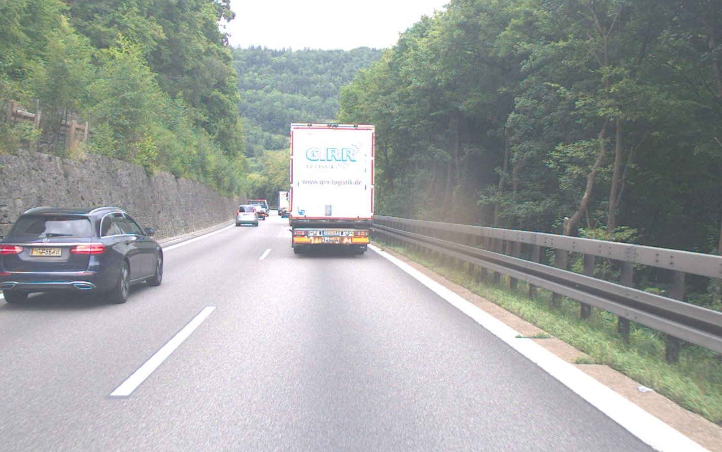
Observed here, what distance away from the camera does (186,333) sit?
33.7 feet

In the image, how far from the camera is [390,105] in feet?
189

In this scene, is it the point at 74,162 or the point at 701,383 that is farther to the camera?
the point at 74,162

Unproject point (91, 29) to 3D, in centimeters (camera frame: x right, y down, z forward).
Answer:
(-1627, -1130, 4917)

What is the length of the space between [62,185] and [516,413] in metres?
18.8

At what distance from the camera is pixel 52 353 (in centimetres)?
876

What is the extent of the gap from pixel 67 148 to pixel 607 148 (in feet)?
52.0

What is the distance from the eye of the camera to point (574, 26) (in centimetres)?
2461

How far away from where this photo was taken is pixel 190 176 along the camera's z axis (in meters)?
51.6

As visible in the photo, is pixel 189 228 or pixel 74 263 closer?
pixel 74 263

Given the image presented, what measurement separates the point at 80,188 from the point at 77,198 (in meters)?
0.64

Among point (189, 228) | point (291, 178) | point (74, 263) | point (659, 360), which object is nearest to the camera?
point (659, 360)

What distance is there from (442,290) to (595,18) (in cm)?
981

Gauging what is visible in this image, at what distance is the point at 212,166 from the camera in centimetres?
6286

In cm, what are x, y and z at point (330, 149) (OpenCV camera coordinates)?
(-91, -217, 2416)

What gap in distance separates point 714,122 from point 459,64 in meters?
13.0

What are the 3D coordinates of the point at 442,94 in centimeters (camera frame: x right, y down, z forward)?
(407, -624, 4075)

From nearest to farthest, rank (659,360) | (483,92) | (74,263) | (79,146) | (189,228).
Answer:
(659,360) < (74,263) < (79,146) < (483,92) < (189,228)

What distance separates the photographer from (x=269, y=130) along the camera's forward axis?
24.1 metres

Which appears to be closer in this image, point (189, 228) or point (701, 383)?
point (701, 383)

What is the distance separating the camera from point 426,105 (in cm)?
4592

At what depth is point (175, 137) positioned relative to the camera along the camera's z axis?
2058 inches

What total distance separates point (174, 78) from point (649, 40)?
189 feet
